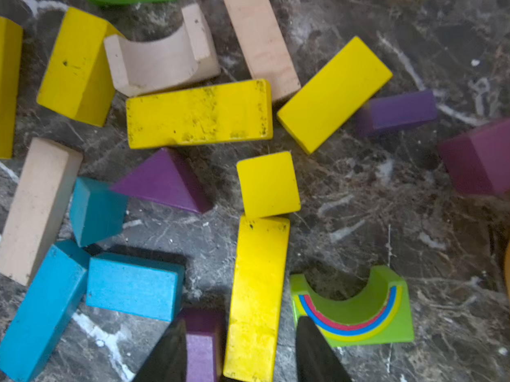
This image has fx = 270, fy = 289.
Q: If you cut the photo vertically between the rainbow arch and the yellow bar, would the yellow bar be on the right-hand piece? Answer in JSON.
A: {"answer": "no"}
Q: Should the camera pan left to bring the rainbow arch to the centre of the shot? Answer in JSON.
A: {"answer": "no"}
